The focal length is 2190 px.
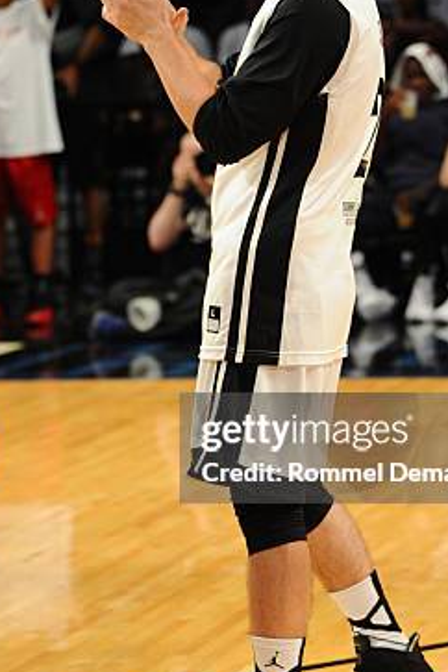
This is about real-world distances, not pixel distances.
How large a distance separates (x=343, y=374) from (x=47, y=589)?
3563 mm

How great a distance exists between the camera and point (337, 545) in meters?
4.59

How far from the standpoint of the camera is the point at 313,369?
14.4ft

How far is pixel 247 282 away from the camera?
4319mm

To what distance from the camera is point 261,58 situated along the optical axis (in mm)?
4214

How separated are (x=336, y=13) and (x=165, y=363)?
5.77 meters

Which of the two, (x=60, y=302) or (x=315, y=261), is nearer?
(x=315, y=261)

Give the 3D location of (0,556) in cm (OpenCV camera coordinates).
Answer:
(-64, 63, 637)

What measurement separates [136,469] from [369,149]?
3.31 metres

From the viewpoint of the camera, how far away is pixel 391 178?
1166 cm

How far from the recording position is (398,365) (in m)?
9.66

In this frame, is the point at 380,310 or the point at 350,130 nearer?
the point at 350,130

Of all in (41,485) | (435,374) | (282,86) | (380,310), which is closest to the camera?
(282,86)

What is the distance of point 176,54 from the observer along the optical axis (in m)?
4.20

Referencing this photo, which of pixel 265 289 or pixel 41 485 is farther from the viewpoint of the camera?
pixel 41 485

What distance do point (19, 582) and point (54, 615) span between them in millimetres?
354

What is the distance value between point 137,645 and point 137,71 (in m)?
7.47

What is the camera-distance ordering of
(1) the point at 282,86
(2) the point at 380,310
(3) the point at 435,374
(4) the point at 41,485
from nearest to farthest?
1. (1) the point at 282,86
2. (4) the point at 41,485
3. (3) the point at 435,374
4. (2) the point at 380,310

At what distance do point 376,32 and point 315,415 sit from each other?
776mm

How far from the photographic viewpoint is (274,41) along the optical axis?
4.22 m

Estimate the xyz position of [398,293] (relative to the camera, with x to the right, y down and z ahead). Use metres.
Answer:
(0.94, -0.23, 11.78)

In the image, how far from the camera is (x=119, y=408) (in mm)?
8815

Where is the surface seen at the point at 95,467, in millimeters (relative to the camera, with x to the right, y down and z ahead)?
(-446, 455, 7636)
